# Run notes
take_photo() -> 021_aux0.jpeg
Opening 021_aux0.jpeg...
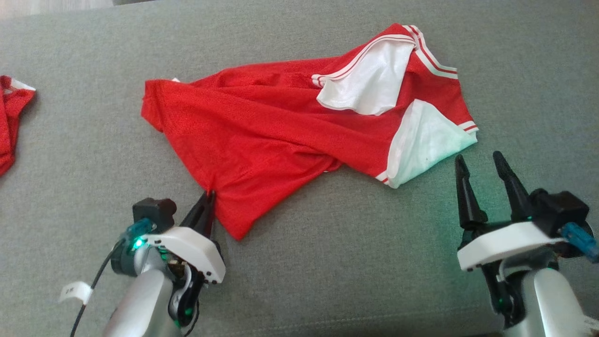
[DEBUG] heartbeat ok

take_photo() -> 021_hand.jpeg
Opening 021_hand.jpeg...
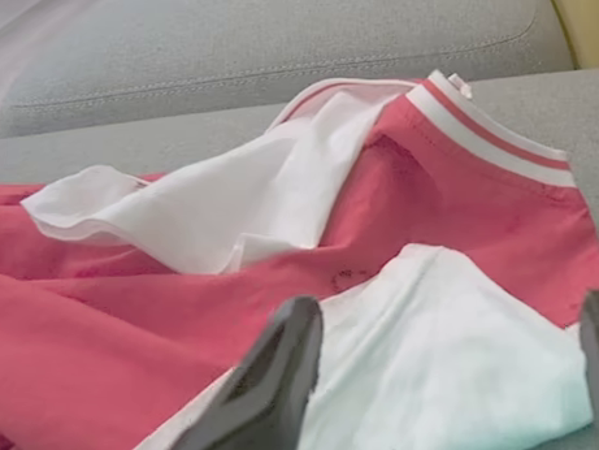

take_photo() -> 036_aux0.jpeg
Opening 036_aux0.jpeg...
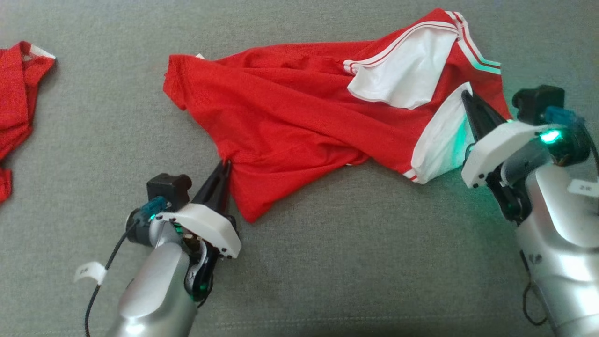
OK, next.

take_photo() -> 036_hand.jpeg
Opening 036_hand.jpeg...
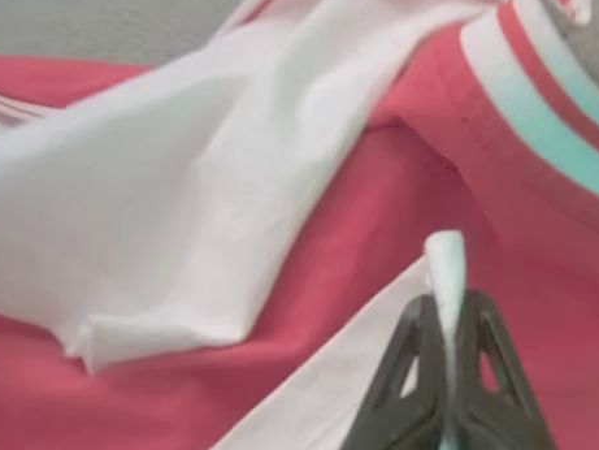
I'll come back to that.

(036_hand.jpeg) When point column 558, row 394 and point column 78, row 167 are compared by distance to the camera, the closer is point column 558, row 394.
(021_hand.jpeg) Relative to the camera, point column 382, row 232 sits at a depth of 9.2 inches.
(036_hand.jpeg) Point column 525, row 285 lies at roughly 4.9 inches from the camera.
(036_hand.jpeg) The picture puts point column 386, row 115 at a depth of 4.8 inches.
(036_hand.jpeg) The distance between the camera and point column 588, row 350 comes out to 4.7 inches.
